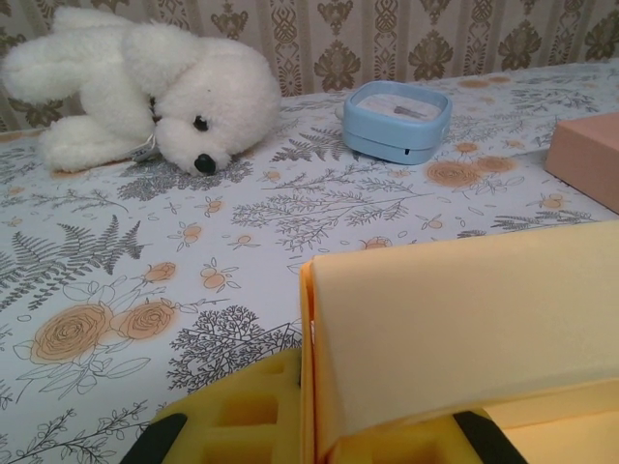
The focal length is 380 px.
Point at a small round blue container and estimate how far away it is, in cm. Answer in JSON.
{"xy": [385, 137], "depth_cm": 32.1}
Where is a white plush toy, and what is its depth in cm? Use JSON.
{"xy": [214, 89], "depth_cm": 30.3}
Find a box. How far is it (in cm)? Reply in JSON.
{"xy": [583, 154], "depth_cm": 26.9}
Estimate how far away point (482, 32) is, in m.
0.548
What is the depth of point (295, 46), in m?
0.523
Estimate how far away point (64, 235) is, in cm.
28.3
